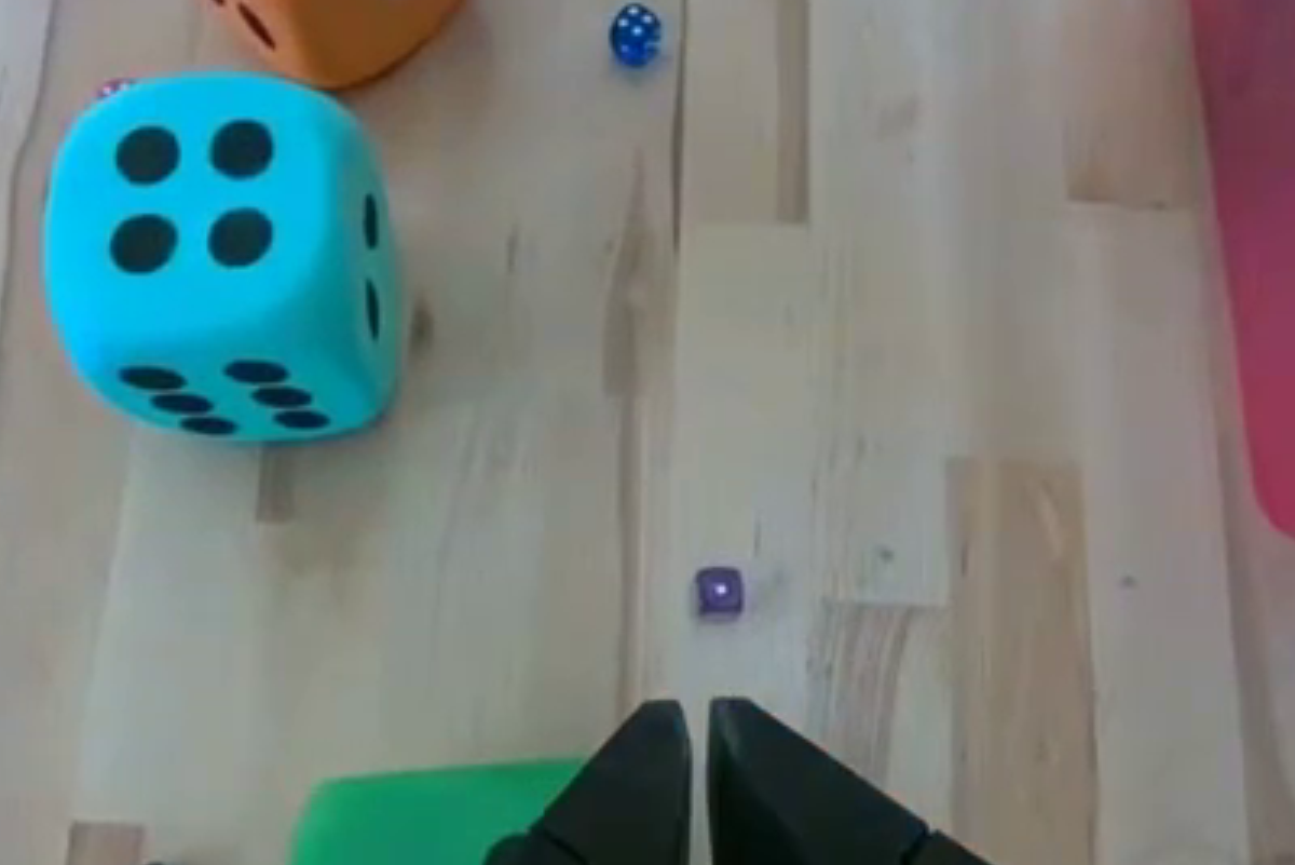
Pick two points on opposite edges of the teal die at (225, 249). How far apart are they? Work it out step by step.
True size ≈ 10.0 cm
Endpoints: (225, 76), (225, 438)
Apparent size = 438 - 76 = 362 px
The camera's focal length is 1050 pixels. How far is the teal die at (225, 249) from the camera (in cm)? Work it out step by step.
Distance = focal length * true size / apparent size = 1050 * 10.0 / 362 = 29.0 cm
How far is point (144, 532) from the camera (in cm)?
33.2
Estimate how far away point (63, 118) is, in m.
0.37
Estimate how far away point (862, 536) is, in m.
0.33
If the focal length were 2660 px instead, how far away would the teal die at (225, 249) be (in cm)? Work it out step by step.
Distance = focal length * true size / apparent size = 2660 * 10.0 / 362 = 73.5 cm
